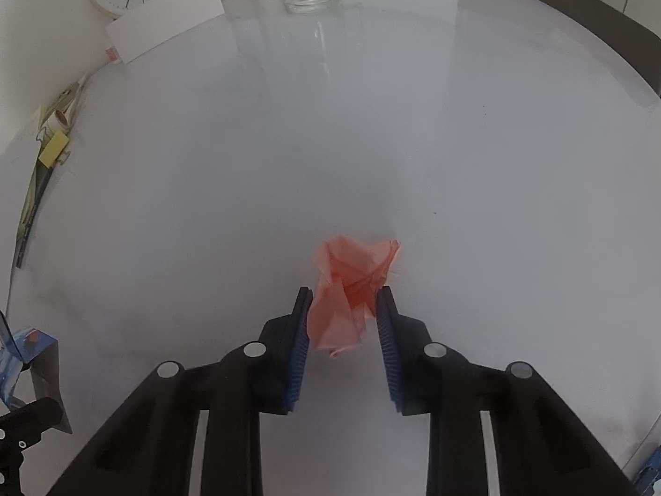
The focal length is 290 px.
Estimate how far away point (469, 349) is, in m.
0.115
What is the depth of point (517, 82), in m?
0.202
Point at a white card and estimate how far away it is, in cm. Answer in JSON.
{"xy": [174, 11], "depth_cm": 29.9}
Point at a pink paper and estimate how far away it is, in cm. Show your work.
Position in the image: (353, 270)
Endpoints: (322, 348), (360, 242)
Size in pixels = sqrt((360 - 322)**2 + (348 - 242)**2) = 113 px
Actual size ~ 4.8 cm
Depth = focal length * actual size / size in pixels = 290 * 4.8 / 113 = 12.3 cm
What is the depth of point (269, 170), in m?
0.172
